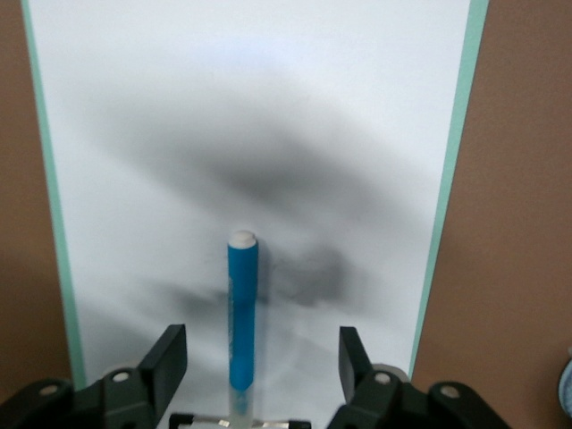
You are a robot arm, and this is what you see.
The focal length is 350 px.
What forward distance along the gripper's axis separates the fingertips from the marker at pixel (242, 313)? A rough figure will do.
It's 4cm.

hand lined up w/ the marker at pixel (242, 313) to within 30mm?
Yes

